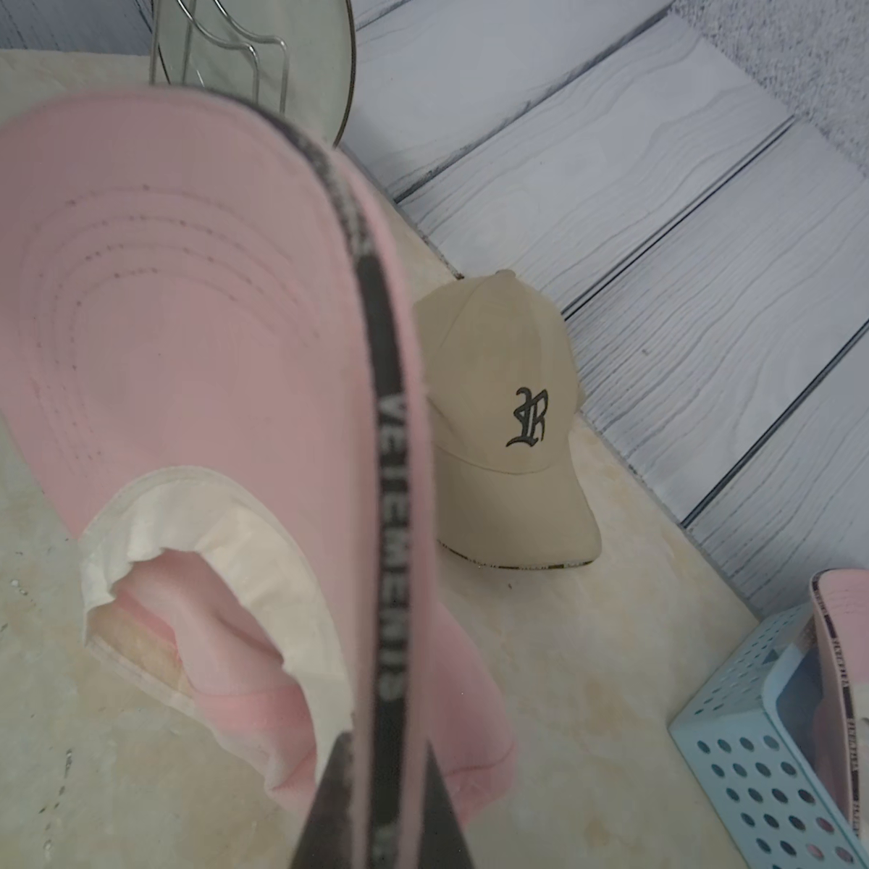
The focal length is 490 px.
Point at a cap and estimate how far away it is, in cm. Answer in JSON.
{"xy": [499, 357], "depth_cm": 34.6}
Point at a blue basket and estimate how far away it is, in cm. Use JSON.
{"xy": [740, 731], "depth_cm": 30.2}
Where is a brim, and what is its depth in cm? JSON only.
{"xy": [513, 520], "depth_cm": 34.6}
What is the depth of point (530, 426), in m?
0.354
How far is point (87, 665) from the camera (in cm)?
23.7
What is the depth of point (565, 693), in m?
0.325
